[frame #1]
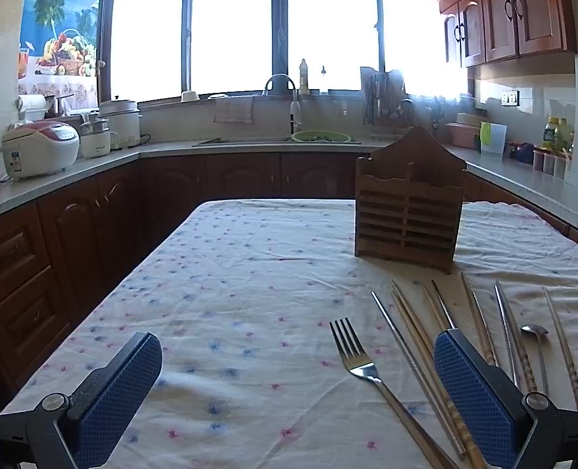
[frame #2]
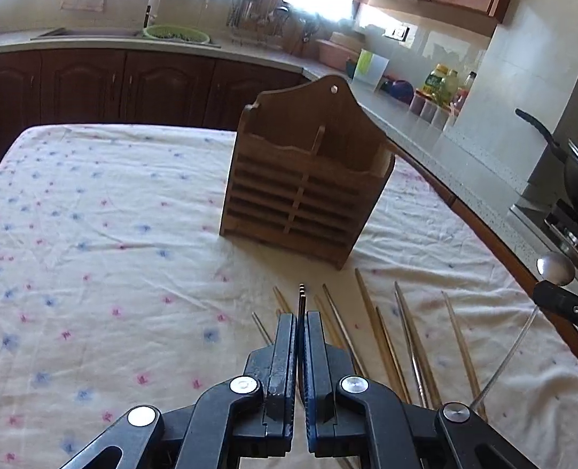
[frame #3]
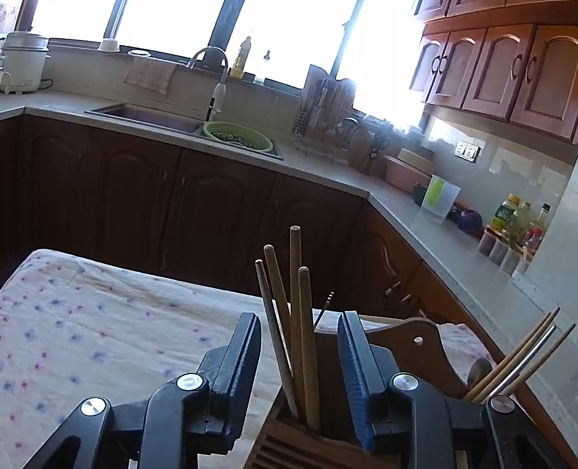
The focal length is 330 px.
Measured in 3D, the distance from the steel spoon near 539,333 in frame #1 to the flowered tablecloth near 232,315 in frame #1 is 324 mm.
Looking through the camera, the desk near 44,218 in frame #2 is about 278 mm away.
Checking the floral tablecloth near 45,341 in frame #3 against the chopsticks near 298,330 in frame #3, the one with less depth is the chopsticks.
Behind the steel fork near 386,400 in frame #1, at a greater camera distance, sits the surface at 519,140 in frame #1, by 1168 mm.
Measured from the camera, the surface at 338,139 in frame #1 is 1614 mm away.
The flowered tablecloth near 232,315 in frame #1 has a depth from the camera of 328 mm.
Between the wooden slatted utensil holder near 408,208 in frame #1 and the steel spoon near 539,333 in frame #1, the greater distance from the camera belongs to the wooden slatted utensil holder.
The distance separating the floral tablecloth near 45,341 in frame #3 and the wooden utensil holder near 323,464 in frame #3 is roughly 298 mm.
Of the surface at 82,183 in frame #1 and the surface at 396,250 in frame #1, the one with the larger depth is the surface at 82,183 in frame #1.
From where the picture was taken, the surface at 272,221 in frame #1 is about 606 mm away.
